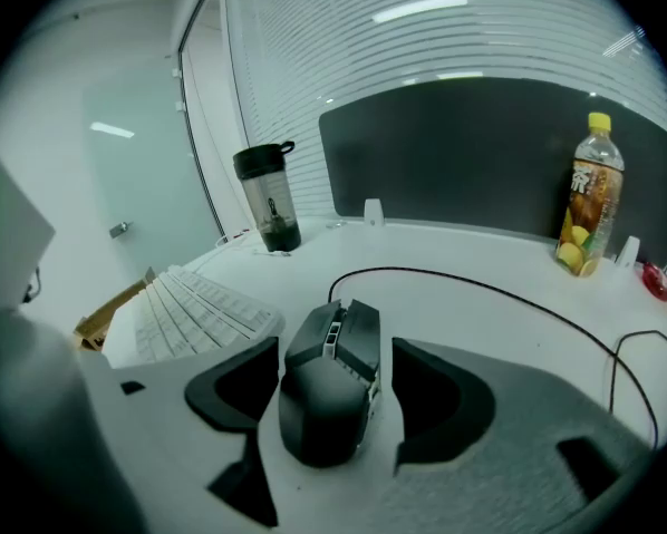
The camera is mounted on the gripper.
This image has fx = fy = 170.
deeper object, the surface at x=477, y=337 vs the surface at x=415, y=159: The surface at x=415, y=159.
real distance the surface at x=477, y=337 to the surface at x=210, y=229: 1.670 m.
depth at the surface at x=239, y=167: 0.240 m.
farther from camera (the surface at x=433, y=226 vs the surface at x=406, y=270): The surface at x=433, y=226.
